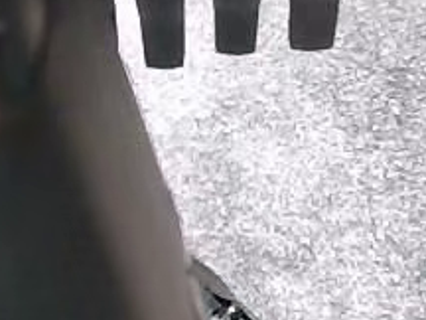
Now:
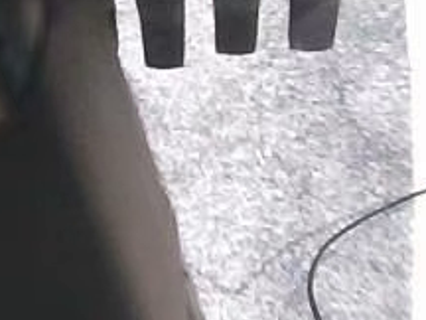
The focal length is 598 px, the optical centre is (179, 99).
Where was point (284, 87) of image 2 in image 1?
[393, 169]
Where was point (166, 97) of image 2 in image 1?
[274, 184]
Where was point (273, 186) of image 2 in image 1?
[388, 270]
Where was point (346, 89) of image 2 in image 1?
out of view
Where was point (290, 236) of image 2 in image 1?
out of view
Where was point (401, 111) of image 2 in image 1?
out of view
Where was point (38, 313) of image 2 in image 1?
on the gripper
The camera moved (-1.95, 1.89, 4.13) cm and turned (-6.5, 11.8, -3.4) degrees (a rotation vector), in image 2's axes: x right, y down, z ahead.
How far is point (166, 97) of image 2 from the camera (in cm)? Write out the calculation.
Same point in image 1: (274, 184)
Lens distortion: small
Corrected for the turn = (274, 184) rotated by (6.5, -11.8, 3.4) degrees = (147, 117)
Disparity in y = 117 - 97 = 20 px
Pixels from centre = 117 - 99 = 18 px
Depth = (focal length × move down - pixels from centre × move ahead) / disparity = (598 × 1.89 - 18 × 4.13) / 20 = (1130.22 - 74.34) / 20 = 1055.88 / 20 = 52.8 cm
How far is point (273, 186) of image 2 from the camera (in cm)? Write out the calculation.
Same point in image 1: (388, 270)
Lens distortion: small
Corrected for the turn = (388, 270) rotated by (6.5, -11.8, 3.4) degrees = (246, 200)
Disparity in x = 246 - 273 = -27 px
Pixels from centre = 246 - 179 = 67 px
Depth = (focal length × move right - pixels from centre × move ahead) / disparity = (598 × (-1.95) - 67 × 4.13) / (-27) = (-1166.1 - 276.71) / (-27) = -1442.81 / (-27) = 53.4 cm
